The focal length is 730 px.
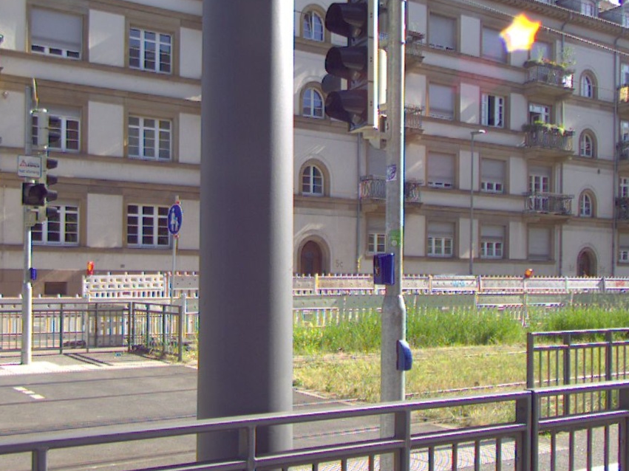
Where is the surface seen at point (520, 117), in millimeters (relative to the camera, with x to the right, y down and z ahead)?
(10418, -5796, 39626)

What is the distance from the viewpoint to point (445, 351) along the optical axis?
14093mm

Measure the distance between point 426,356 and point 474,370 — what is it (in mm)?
2364

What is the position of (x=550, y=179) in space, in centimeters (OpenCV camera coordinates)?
(1234, -283, 4099)

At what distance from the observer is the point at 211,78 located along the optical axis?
98.8 inches

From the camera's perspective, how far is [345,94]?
4.64 meters

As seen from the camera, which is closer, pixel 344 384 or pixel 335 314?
pixel 344 384

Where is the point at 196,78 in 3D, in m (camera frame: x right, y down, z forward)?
(-0.42, -0.53, 2.54)

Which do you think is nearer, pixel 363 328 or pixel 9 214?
pixel 363 328

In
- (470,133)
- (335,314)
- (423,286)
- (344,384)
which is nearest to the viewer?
(344,384)

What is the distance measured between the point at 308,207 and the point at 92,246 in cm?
977

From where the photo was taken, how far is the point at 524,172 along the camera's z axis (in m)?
39.8

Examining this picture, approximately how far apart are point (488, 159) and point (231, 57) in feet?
122

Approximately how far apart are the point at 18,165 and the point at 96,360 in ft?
11.1

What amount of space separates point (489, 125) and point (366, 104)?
34478mm

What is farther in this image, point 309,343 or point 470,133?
point 470,133

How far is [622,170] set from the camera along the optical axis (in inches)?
1789

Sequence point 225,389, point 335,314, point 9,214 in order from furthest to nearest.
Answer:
point 9,214 → point 335,314 → point 225,389

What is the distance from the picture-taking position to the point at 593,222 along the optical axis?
43182 mm

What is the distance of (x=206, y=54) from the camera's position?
252 cm

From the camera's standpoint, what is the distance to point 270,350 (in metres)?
13.3

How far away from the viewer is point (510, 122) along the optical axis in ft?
129

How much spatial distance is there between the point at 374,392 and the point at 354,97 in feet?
17.1
